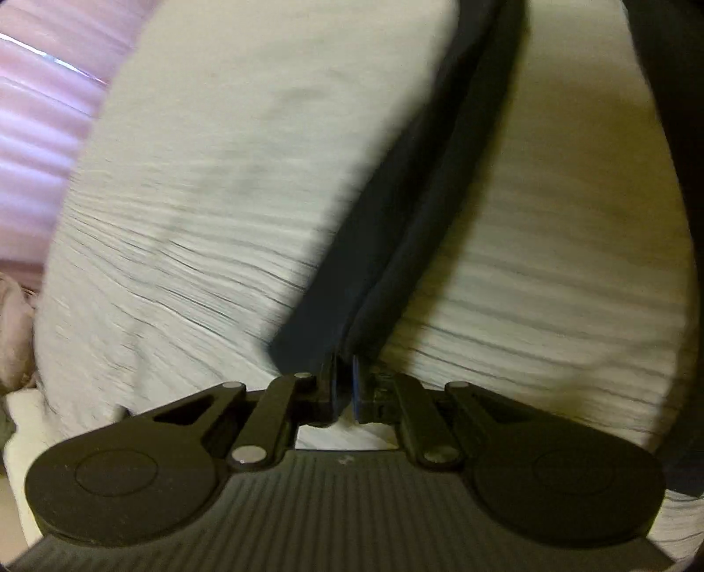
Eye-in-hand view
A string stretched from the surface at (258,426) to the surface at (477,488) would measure 5.1 cm.
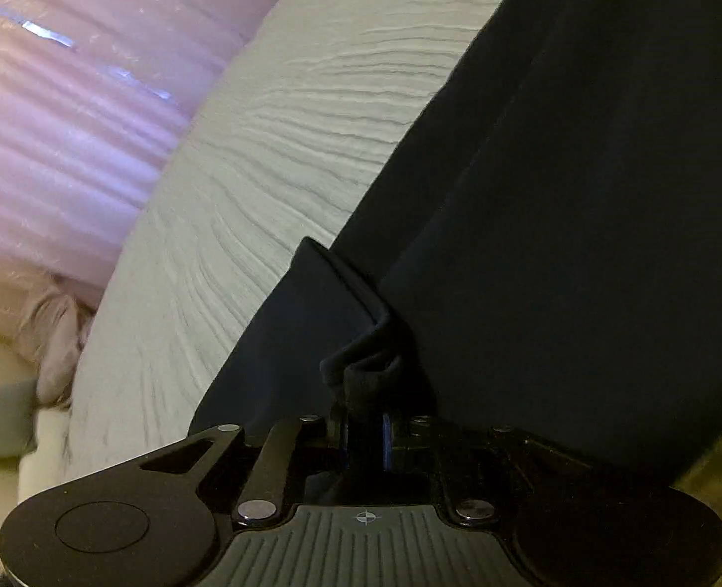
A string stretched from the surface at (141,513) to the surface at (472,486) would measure 6.4 cm.
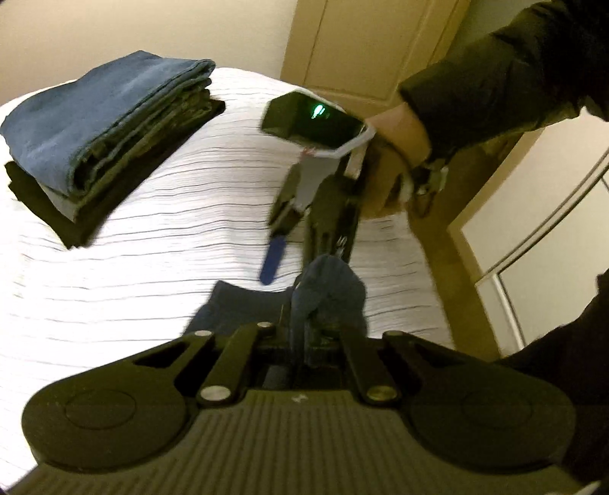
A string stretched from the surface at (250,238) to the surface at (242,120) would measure 22.8 cm.
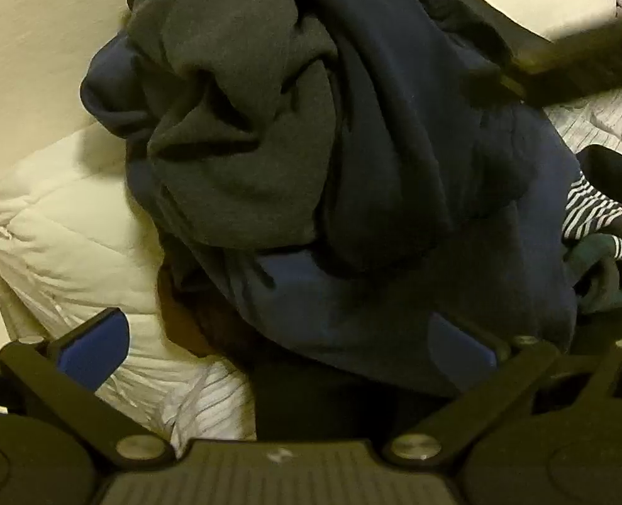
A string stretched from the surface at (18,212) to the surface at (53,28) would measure 19.3 cm.
